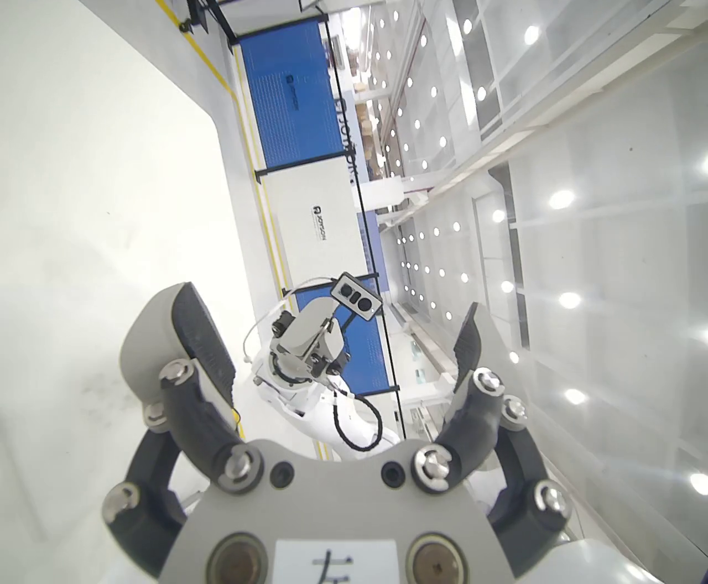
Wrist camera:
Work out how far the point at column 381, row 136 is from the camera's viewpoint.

9.89 meters.

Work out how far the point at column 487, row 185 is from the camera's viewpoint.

8.10 meters.

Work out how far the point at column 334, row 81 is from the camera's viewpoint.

2.69 meters.

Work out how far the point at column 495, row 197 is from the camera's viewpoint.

8.06 meters.

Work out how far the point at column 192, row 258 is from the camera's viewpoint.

0.44 meters.

